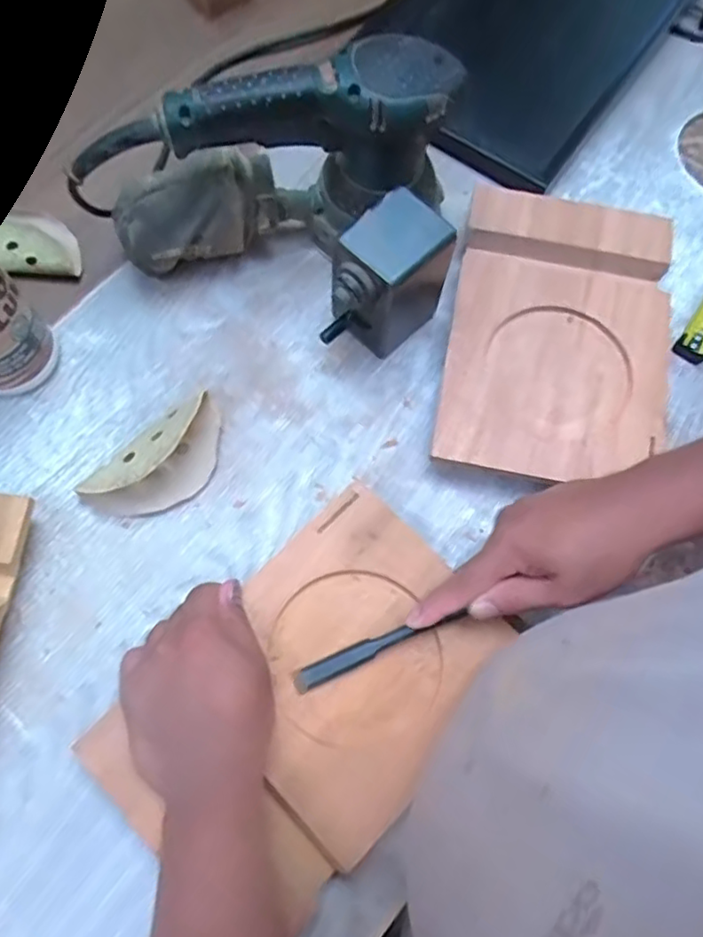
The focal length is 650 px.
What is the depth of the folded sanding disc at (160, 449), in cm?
47.7
